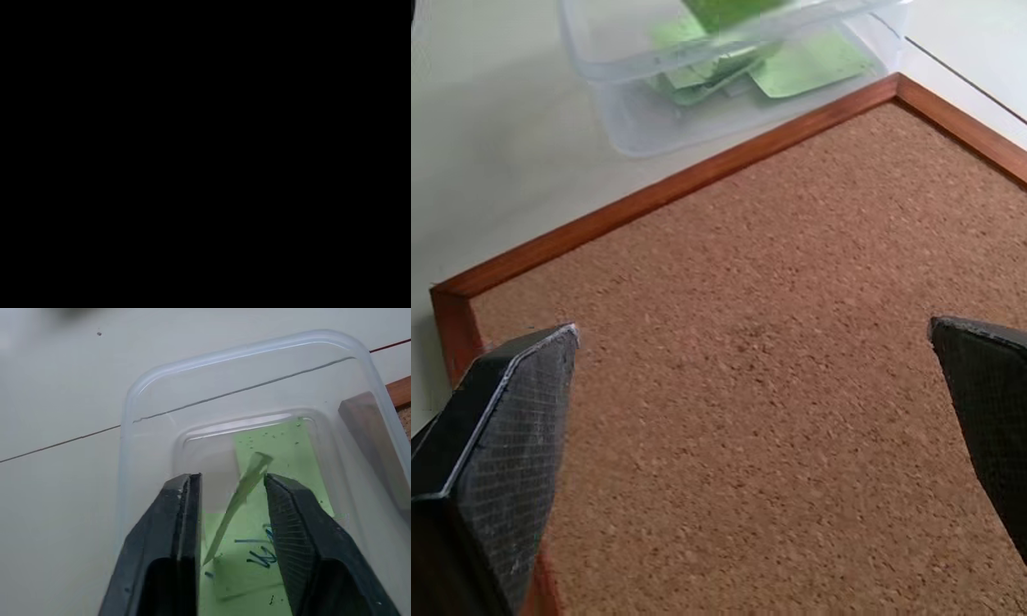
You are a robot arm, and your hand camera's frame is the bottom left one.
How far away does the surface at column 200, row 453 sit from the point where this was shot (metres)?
0.176 m.

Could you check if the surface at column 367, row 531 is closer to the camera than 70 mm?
No.

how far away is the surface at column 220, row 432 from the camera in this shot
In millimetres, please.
176 mm.

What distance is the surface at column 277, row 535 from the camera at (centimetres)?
8.8 cm.

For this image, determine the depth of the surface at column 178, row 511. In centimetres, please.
6.8 cm.

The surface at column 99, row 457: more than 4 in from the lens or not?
Yes.

